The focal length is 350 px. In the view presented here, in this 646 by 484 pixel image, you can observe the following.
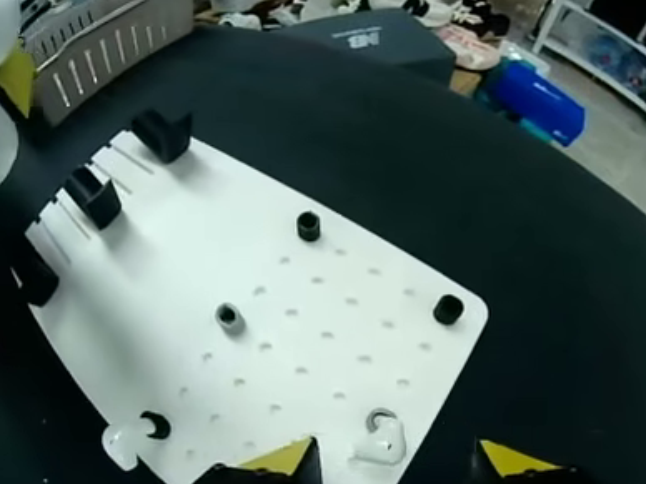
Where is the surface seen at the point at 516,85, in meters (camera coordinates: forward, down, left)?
(0.957, -0.555, -0.594)

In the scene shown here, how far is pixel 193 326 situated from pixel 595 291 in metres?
0.234

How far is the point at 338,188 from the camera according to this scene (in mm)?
213

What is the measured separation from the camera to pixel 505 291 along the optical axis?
17.2cm

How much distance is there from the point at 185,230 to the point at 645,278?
1.024ft

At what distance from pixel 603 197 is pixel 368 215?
20.2 centimetres

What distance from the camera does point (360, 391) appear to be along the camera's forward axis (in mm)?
139

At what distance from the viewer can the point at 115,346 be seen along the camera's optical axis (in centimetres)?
15.4

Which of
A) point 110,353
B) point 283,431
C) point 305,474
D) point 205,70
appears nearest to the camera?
point 305,474

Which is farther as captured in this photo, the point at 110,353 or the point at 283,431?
the point at 110,353

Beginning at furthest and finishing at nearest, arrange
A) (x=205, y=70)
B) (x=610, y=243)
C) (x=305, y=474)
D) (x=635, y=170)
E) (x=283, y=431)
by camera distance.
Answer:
(x=635, y=170) > (x=205, y=70) > (x=610, y=243) > (x=283, y=431) > (x=305, y=474)

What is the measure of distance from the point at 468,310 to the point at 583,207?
14.9 cm

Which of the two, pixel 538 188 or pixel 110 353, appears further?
pixel 538 188

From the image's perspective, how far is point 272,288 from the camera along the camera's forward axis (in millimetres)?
168

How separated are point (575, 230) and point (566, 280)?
47 mm

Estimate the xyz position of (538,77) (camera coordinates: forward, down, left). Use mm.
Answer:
(990, -638, -711)

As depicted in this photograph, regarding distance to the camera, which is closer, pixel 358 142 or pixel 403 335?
pixel 403 335

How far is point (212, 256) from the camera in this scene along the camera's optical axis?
17.9 centimetres

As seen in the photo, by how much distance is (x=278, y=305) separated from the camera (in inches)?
6.41

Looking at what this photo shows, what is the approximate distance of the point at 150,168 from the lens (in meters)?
0.221

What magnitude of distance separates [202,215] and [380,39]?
57.8 centimetres

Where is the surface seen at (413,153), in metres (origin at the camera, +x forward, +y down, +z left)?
(0.232, -0.062, -0.060)

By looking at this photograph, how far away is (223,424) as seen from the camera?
13.3 cm
